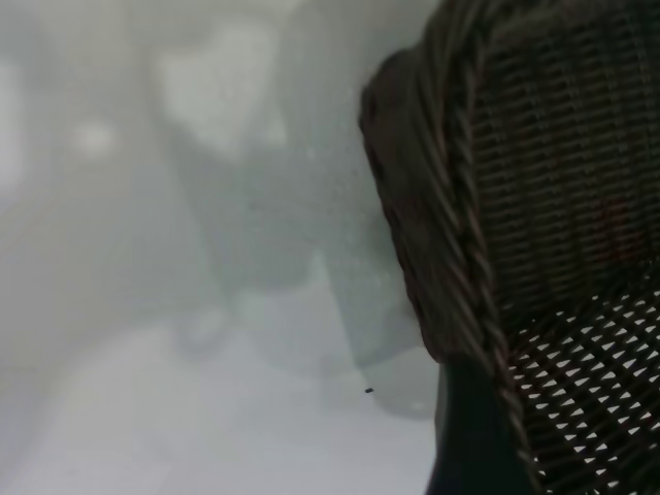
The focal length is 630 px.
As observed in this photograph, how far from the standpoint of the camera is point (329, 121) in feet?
0.840

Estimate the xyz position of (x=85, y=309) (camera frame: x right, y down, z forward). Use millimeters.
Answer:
(-95, 21, 239)

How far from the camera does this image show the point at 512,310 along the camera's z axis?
30.1 centimetres

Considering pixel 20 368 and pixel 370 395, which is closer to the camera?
pixel 20 368

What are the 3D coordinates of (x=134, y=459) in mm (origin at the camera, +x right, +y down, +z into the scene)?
(-82, 83, 260)

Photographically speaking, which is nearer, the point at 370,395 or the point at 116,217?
the point at 116,217

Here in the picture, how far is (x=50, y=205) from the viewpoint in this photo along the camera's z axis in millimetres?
226

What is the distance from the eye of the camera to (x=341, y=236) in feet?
0.884

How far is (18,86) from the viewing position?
21.5 cm

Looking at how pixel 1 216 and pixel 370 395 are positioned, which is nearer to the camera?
pixel 1 216

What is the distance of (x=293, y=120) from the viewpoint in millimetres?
251

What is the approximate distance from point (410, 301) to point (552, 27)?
0.133m

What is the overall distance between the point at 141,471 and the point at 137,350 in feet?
0.175

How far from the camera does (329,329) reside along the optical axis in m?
0.278

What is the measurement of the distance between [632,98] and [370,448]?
0.664ft

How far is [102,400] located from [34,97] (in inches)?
4.56

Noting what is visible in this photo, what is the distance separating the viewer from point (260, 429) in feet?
0.909

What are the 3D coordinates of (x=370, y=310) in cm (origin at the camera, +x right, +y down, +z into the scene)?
(1.5, 2.5, 28.3)

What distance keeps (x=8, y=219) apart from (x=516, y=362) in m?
0.218

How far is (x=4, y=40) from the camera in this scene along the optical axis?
0.690 feet
